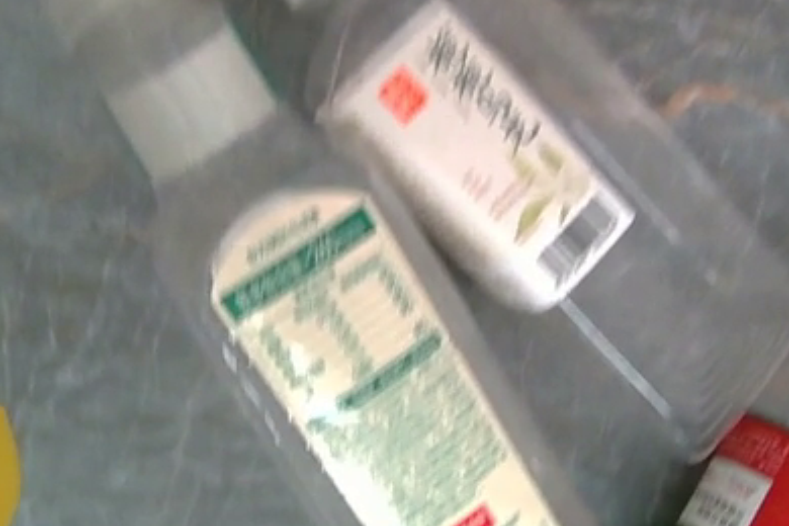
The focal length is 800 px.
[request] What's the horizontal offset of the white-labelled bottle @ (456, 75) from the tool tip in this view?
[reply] right: 1.2 cm
